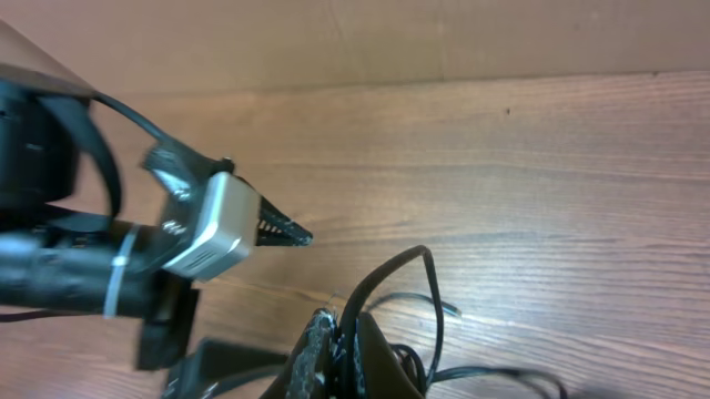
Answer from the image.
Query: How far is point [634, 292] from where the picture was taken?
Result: 423 mm
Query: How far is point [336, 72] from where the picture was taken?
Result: 647 mm
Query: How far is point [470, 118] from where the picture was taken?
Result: 573 mm
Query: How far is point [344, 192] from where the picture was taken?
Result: 591 mm
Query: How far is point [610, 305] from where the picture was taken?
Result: 425 mm
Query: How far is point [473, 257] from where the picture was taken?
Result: 493 mm
